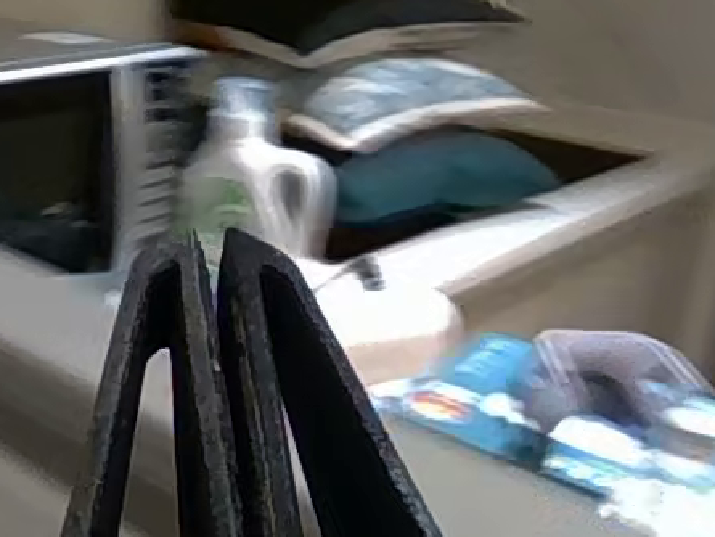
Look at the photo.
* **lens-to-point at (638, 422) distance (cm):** 83.8
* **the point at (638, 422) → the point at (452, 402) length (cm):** 13.6
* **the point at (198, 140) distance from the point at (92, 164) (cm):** 16.8
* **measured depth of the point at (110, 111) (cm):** 105.0
